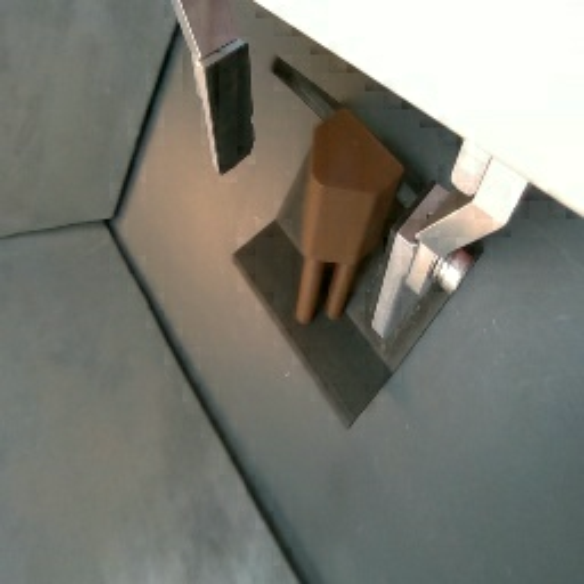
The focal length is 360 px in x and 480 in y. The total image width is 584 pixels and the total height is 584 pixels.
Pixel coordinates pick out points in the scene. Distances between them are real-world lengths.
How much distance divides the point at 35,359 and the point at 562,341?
422mm

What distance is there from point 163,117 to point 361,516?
31.5 cm

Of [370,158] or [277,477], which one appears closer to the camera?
[370,158]

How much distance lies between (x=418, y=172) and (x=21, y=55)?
1.162 ft

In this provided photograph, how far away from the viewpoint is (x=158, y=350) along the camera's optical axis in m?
0.34

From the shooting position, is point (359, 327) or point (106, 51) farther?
point (106, 51)

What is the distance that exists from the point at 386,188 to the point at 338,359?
101mm

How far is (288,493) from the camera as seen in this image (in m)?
0.29

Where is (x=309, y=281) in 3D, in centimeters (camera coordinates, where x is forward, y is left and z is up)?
(20.7, -1.4, 0.4)

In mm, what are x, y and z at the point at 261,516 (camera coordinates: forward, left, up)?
(293, 20, -139)

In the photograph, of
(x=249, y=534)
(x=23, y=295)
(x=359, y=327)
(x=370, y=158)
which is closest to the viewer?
(x=370, y=158)

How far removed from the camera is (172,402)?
32.7 cm

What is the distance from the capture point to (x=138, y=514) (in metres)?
0.29

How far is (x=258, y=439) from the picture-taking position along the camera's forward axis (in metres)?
0.30

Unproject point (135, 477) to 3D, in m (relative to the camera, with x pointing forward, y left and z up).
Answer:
(0.305, 0.129, -0.121)

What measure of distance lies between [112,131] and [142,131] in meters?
0.03

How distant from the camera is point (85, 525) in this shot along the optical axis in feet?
0.96

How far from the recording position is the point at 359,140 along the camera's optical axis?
16.3 cm

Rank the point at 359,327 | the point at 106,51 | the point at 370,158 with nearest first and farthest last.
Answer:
1. the point at 370,158
2. the point at 359,327
3. the point at 106,51

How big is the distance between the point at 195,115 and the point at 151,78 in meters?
0.06

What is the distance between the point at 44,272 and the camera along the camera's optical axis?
378 mm

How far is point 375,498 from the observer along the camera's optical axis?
0.25 metres

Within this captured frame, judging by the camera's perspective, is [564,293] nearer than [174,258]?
Yes
